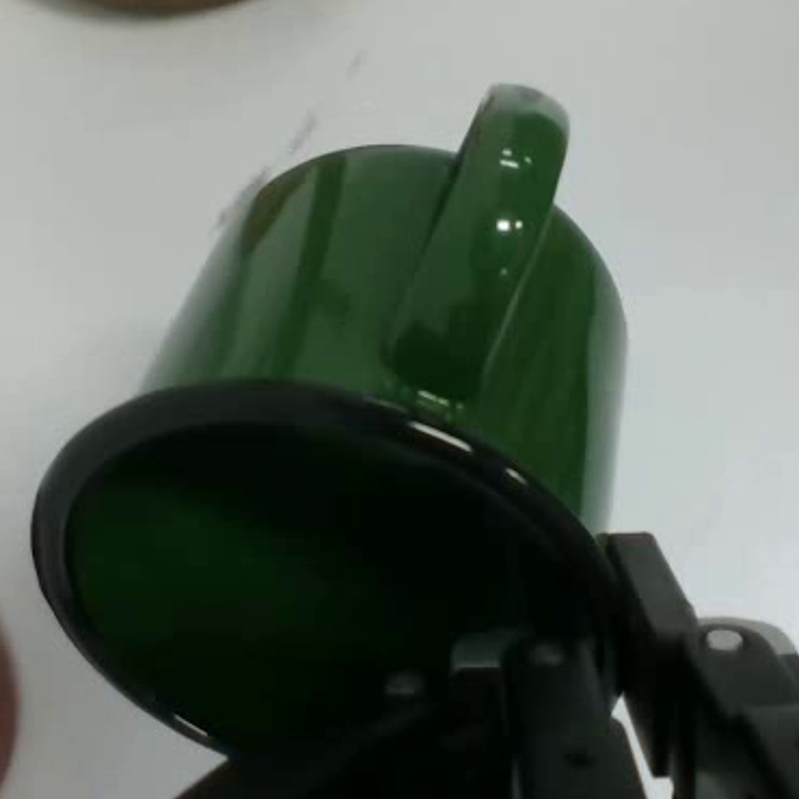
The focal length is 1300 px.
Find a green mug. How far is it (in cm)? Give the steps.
Pixel: (353, 480)
Opposite edges: (36, 551), (622, 331)
Span in pixels = sqrt((622 - 36)**2 + (551 - 331)**2) = 626 px
Actual span ~ 9.8 cm
Depth = focal length * actual span / span in pixels = 1300 * 9.8 / 626 = 20.4 cm
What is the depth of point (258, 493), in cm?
22.4
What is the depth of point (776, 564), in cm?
33.0
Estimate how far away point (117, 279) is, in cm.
35.6
